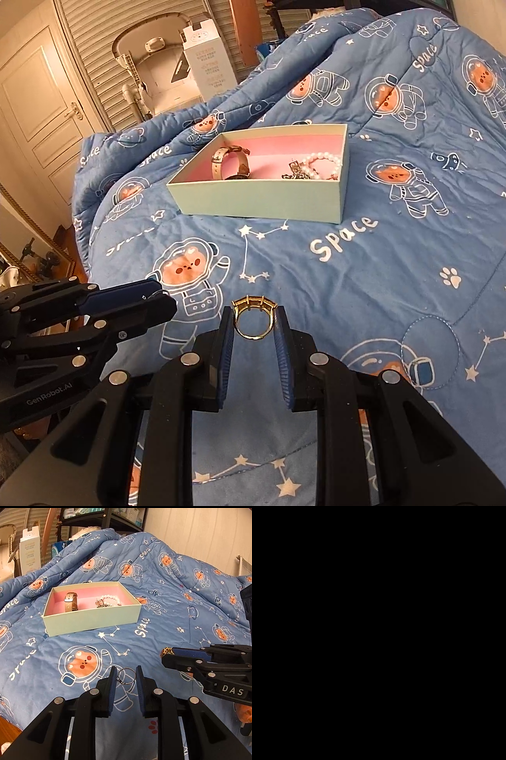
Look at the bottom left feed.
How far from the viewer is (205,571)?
45.6 centimetres

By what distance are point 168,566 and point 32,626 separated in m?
0.547

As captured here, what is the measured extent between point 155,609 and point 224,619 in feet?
1.036

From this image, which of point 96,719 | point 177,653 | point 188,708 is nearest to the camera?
point 188,708

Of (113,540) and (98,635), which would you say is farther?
(113,540)

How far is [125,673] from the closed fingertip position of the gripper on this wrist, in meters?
0.049

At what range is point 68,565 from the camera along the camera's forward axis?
332 millimetres

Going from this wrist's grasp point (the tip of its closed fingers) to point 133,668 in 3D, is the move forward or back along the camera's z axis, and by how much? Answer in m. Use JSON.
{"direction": "forward", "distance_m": 0.055}

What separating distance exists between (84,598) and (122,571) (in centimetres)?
18.9

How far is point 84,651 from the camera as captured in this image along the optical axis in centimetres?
18.9

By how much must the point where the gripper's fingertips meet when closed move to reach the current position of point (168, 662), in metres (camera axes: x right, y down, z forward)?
(0.051, -0.006, 0.006)

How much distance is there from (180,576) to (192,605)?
180mm

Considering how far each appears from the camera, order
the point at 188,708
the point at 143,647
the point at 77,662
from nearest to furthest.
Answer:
the point at 188,708 → the point at 77,662 → the point at 143,647

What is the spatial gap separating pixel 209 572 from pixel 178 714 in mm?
699

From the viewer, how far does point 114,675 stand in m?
0.109

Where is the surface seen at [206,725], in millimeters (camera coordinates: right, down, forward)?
(48, 54, 42)

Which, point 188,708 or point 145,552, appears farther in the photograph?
point 145,552

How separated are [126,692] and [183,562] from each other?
61.1 cm

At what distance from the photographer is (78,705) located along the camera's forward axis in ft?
0.200

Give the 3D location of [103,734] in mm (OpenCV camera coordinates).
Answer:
(-27, 116, 99)

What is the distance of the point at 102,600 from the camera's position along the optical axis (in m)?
0.325

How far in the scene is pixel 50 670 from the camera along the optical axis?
0.147 m

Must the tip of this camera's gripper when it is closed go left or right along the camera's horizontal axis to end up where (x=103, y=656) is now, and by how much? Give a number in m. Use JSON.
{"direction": "left", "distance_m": 0.039}

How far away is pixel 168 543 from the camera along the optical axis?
994mm

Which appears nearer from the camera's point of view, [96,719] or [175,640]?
[96,719]

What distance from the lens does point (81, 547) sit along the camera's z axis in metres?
0.349

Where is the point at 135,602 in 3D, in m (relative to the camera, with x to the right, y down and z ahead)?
(0.020, -0.073, 0.265)
